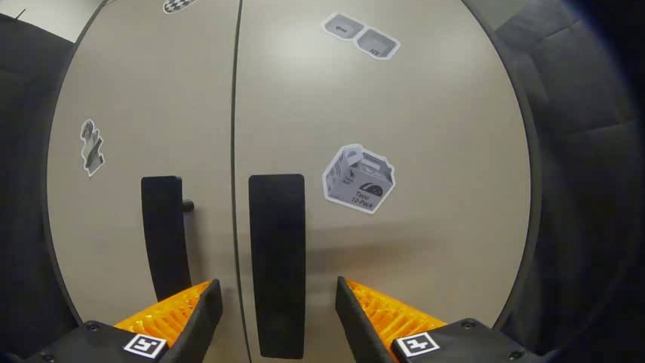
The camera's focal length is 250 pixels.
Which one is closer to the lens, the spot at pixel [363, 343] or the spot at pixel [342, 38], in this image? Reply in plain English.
The spot at pixel [363, 343], by the look of it.
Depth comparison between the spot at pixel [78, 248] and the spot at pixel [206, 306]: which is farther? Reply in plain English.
The spot at pixel [78, 248] is farther.
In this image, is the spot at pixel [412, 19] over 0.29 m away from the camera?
No
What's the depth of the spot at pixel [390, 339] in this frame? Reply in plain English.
About 0.078 m.
